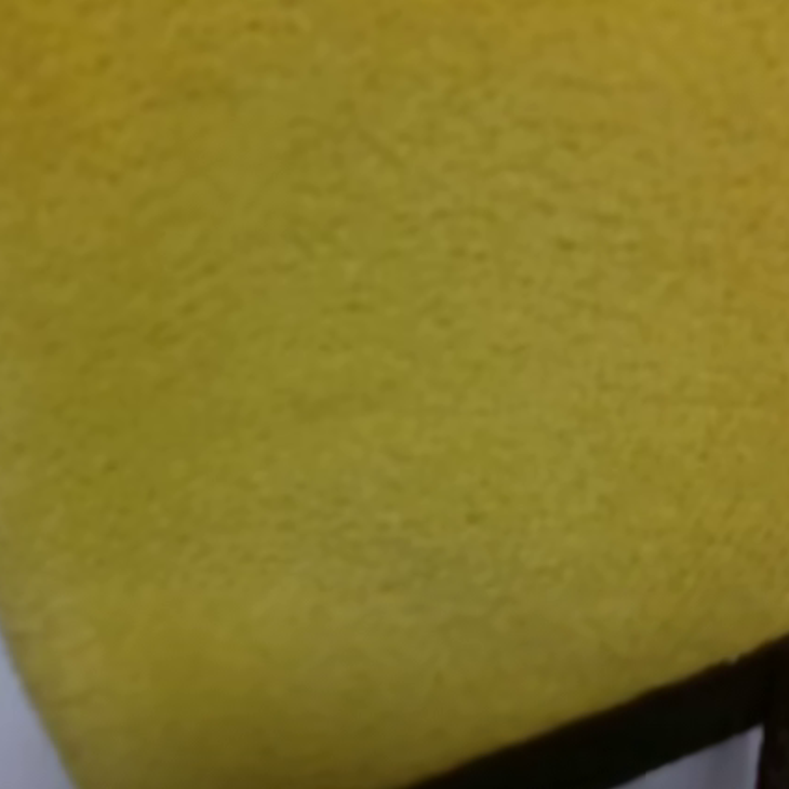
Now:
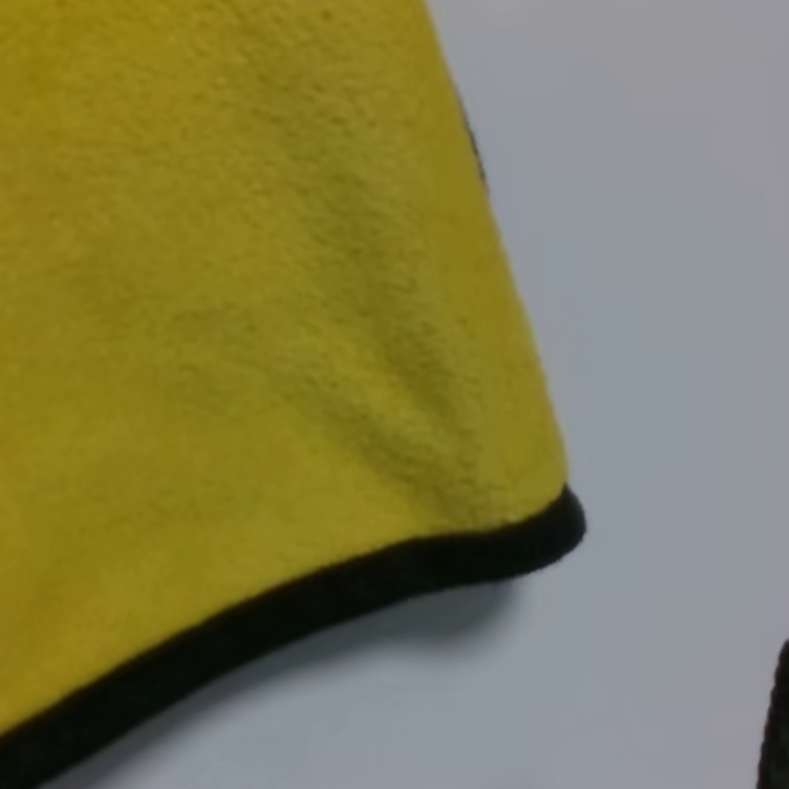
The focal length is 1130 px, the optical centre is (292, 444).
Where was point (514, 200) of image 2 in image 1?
out of view
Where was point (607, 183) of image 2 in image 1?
out of view
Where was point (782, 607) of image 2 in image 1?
out of view
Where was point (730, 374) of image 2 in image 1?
out of view
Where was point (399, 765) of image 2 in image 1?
out of view
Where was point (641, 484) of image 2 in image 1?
out of view
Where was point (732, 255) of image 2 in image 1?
out of view
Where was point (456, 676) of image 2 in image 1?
out of view
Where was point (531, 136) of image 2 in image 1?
out of view
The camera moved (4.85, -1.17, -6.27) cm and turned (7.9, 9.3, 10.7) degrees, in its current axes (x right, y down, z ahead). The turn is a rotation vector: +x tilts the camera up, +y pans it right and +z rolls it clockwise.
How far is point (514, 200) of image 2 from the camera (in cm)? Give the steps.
In image 1: out of view, so can't triangulate
Estimated depth ~ 20.1 cm
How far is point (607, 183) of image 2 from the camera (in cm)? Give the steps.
In image 1: out of view, so can't triangulate
Estimated depth ~ 20.6 cm
